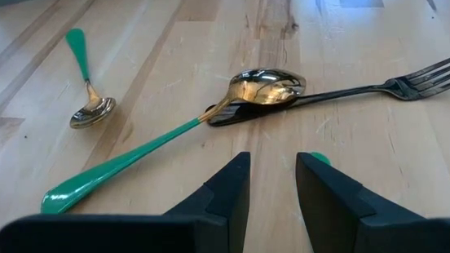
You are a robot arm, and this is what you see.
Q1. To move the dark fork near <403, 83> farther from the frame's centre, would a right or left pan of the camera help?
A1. Left

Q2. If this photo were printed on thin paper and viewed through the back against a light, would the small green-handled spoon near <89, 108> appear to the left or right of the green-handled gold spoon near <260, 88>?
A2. Right

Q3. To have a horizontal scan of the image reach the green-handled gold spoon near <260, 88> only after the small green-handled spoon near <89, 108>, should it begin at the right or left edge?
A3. Left

